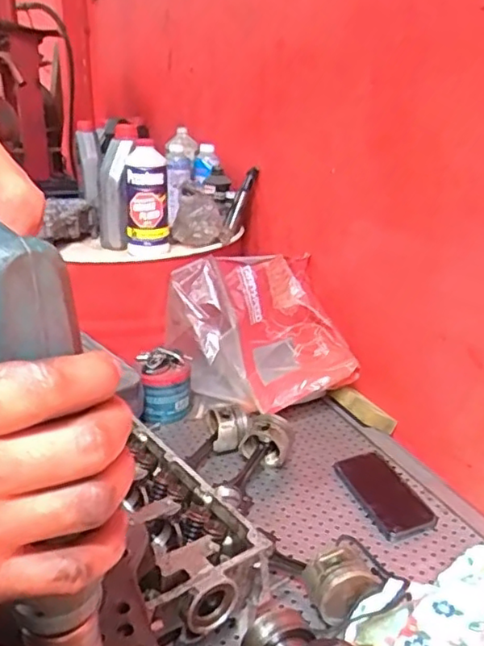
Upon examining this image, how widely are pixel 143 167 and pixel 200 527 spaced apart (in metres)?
0.675

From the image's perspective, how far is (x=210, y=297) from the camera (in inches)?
45.69

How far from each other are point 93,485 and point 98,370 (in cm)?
4.2

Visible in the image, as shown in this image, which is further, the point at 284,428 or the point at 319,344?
the point at 319,344

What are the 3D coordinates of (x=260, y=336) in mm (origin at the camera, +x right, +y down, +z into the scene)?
(36, 26, 1128)

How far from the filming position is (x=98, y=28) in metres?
2.334

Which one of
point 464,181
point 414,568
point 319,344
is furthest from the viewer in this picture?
point 319,344

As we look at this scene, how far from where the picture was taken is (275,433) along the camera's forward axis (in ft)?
2.914

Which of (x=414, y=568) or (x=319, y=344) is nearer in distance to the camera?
(x=414, y=568)

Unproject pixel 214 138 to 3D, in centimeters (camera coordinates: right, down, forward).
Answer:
(-7.0, -47.0, 154.8)

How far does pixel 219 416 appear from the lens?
94.9cm

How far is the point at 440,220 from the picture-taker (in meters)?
0.866

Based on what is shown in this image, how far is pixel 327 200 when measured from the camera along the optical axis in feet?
3.671

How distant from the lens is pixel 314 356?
1.047 m

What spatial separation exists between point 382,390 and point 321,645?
582mm

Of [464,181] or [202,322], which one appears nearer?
[464,181]

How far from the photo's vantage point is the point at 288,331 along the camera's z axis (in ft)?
3.634

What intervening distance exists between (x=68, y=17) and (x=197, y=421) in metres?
2.140

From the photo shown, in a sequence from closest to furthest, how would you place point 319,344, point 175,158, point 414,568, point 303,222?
point 414,568, point 319,344, point 303,222, point 175,158

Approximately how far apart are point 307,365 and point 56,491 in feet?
2.733

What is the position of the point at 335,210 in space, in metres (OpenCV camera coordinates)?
(0.172, -0.205, 1.107)

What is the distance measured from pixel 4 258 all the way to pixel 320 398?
0.897 m

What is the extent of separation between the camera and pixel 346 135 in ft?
3.450
